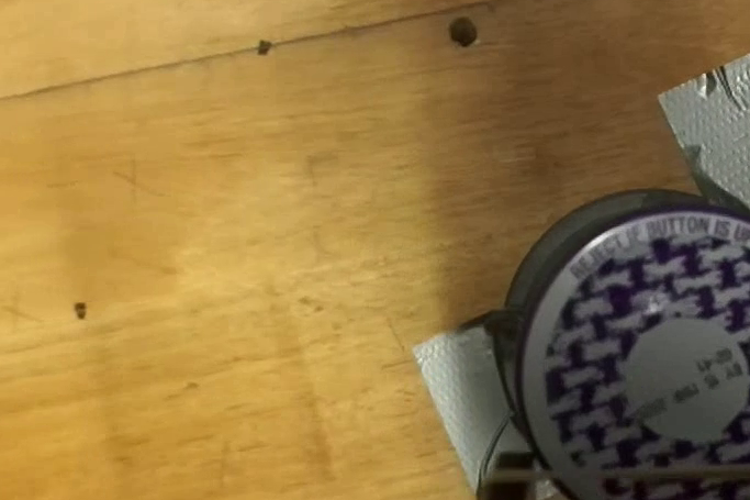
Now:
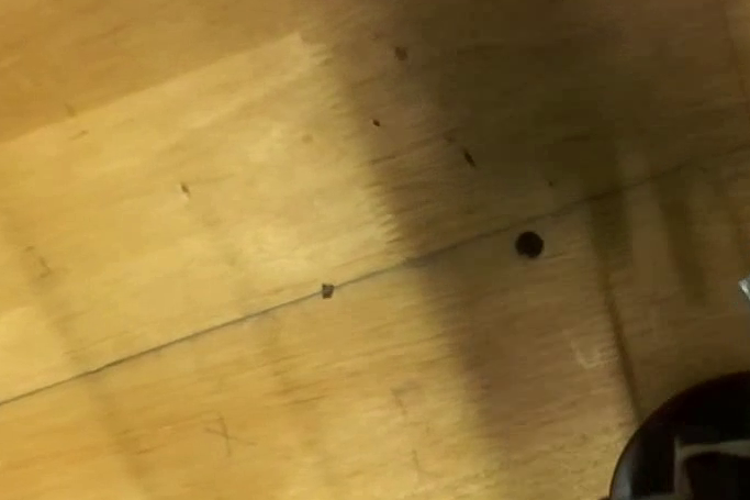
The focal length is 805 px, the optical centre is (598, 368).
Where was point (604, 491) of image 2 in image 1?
[501, 298]
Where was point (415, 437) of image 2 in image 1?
[321, 212]
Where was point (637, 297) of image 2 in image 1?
[559, 96]
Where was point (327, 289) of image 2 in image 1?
[264, 46]
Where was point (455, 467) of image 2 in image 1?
[355, 250]
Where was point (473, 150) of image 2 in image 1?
out of view
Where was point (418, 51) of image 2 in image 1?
out of view
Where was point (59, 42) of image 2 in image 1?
out of view
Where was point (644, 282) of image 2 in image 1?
[567, 83]
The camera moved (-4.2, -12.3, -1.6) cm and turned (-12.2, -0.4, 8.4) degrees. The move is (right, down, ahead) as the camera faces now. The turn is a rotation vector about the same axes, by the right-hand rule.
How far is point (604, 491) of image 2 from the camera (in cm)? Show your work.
Match in image 1: (501, 298)
Lens distortion: small
With the camera's turn undone = (501, 298) rotated by (12.2, 0.4, -8.4) degrees = (480, 136)
Parallax in y = 136 - 491 = -355 px
Pixels from centre = 136 - 368 = -232 px
Depth = (focal length * move down - pixels from centre * move ahead) / parallax = (805 * (-12.3) - (-232) * (-1.6)) / (-355) = (-9901.5 - 371.2) / (-355) = -10272.7 / (-355) = 28.9 cm
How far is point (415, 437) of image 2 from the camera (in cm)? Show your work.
Match in image 1: (321, 212)
Lens distortion: small
With the camera's turn undone = (321, 212) rotated by (12.2, 0.4, -8.4) degrees = (276, 71)
Parallax in y = 71 - 437 = -366 px
Pixels from centre = 71 - 368 = -297 px
Depth = (focal length * move down - pixels from centre * move ahead) / parallax = (805 * (-12.3) - (-297) * (-1.6)) / (-366) = (-9901.5 - 475.2) / (-366) = -10376.7 / (-366) = 28.4 cm
